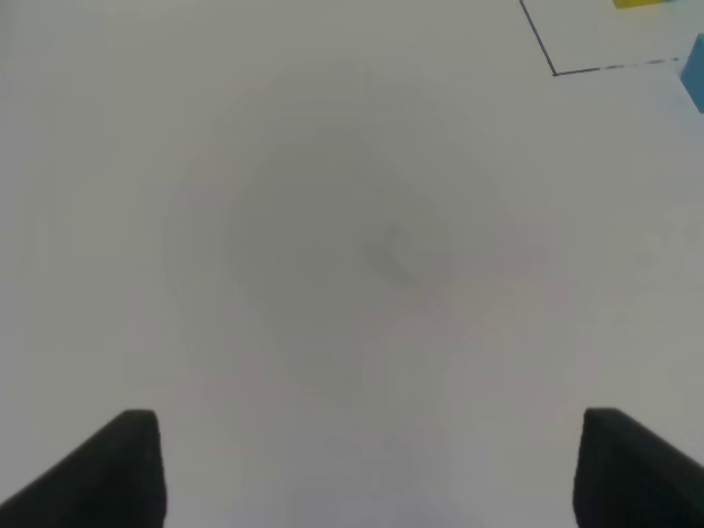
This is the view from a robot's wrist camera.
Which is nearer in depth, the table near x=331, y=221 or the point at x=404, y=465?

The point at x=404, y=465

